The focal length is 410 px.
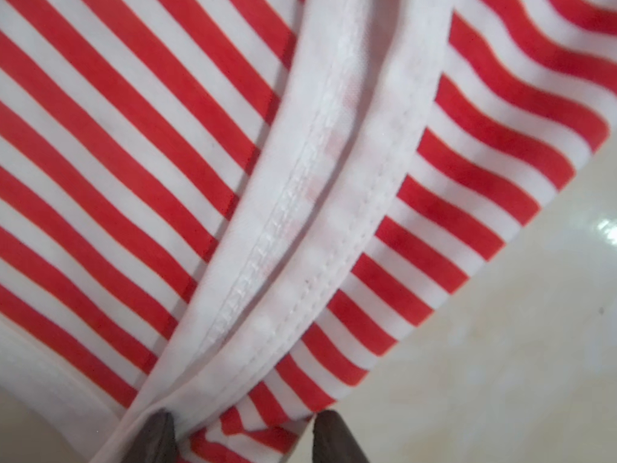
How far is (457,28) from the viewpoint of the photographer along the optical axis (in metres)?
0.083

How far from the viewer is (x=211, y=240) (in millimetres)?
84

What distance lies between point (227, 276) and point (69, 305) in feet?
0.112

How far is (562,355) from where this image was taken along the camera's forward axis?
0.403 feet

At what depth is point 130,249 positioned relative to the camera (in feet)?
0.260

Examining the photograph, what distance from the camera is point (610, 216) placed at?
0.366ft

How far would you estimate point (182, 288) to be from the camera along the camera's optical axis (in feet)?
0.278

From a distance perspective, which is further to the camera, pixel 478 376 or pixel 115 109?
pixel 478 376

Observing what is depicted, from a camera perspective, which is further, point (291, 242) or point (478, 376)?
point (478, 376)

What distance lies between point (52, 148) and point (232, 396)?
0.062 meters

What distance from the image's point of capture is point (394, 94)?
0.081 meters

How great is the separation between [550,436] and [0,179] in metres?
0.155

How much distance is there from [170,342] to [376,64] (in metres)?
0.068

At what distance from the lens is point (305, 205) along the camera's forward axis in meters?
0.084

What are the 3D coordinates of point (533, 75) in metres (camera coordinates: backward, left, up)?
(-0.090, -0.044, 0.030)

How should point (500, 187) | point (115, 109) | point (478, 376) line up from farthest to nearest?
point (478, 376) → point (500, 187) → point (115, 109)

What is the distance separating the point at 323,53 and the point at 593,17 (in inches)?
2.13

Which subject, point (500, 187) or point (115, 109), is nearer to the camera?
point (115, 109)

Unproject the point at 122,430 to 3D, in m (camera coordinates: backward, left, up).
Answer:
(-0.087, 0.042, -0.042)

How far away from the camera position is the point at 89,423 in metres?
0.087

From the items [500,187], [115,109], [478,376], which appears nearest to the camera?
[115,109]

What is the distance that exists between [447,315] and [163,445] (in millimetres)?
72

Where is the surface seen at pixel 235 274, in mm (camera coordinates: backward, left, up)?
(-84, 16, -8)
